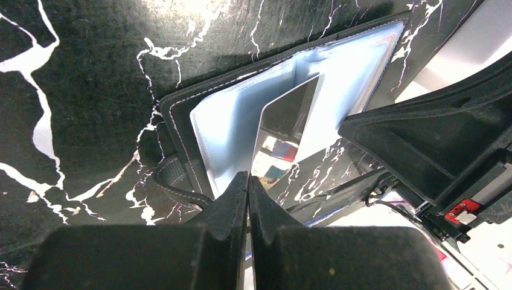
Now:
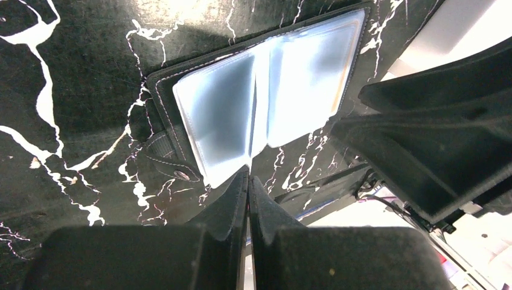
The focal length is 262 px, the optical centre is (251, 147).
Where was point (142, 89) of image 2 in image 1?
[154, 112]
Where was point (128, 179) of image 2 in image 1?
[136, 205]
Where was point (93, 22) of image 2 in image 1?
[98, 43]
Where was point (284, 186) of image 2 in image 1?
[297, 198]
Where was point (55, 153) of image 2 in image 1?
[56, 185]
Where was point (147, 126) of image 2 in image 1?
[158, 151]
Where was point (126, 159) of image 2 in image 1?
[134, 185]
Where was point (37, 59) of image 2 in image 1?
[33, 87]
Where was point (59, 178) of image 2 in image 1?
[60, 210]
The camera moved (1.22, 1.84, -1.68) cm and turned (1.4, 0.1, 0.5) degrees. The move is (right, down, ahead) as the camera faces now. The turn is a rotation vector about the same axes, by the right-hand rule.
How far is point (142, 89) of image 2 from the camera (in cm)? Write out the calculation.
Match in image 1: (154, 112)
Lens distortion: small
Without the rotation = (154, 112) rotated by (-1.4, -0.1, -0.5) degrees = (153, 119)
Disparity in y = 119 − 89 = 30 px
Pixels from centre = 119 − 147 = -28 px
Depth = (focal length × move down − pixels from centre × move ahead) ÷ disparity = (262 × 1.84 − (-28) × (-1.68)) ÷ 30 = (482.08 − 47.04) ÷ 30 = 435.04 ÷ 30 = 14.5 cm
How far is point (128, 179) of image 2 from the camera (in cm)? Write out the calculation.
Match in image 1: (136, 205)
Lens distortion: small
Without the rotation = (136, 205) rotated by (-1.4, -0.1, -0.5) degrees = (135, 213)
Disparity in y = 213 − 179 = 34 px
Pixels from centre = 213 − 147 = 66 px
Depth = (focal length × move down − pixels from centre × move ahead) ÷ disparity = (262 × 1.84 − 66 × (-1.68)) ÷ 34 = (482.08 − (-110.88)) ÷ 34 = 592.96 ÷ 34 = 17.4 cm
